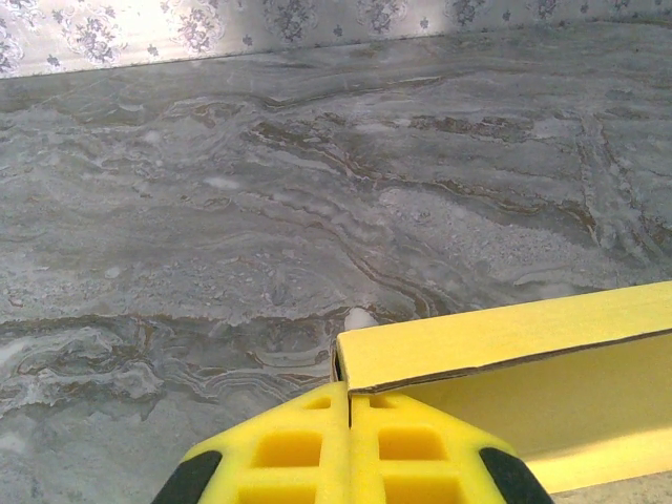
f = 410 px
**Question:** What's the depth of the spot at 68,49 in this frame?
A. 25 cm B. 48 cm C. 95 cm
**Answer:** B

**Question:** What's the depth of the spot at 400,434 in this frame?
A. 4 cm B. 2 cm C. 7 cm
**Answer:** C

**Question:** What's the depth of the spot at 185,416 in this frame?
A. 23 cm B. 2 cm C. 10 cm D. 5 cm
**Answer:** A

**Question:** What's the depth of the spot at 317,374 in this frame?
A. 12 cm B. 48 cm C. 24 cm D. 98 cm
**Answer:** C

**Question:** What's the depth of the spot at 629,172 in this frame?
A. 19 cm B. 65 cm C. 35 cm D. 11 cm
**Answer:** C

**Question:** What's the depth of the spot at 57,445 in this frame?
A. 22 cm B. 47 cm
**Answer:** A

